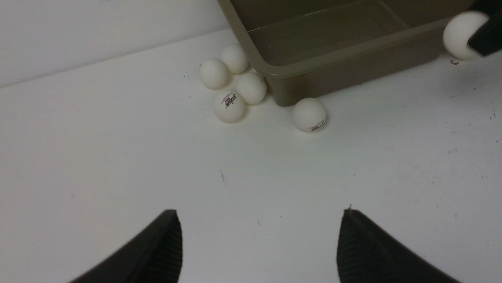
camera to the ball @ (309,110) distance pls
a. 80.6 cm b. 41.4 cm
b. 41.4 cm
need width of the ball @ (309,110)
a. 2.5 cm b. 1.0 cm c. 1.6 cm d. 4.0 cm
d. 4.0 cm
